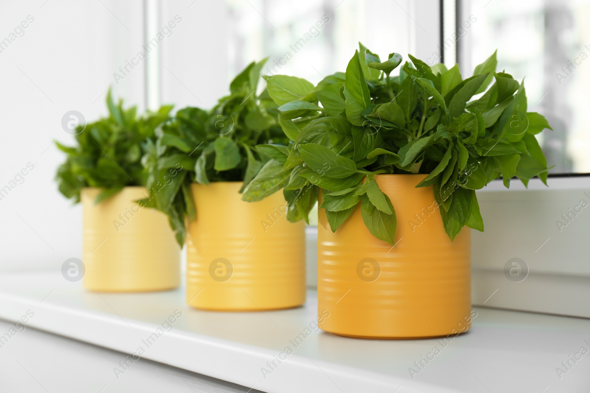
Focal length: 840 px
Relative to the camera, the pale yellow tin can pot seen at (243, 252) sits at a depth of 28 inches.
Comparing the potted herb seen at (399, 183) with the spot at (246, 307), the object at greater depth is the spot at (246, 307).
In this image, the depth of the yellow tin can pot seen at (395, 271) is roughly 22 inches.
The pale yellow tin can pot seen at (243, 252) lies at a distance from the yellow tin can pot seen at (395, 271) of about 7 inches.
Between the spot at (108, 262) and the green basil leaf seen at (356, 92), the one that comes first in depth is the green basil leaf seen at (356, 92).
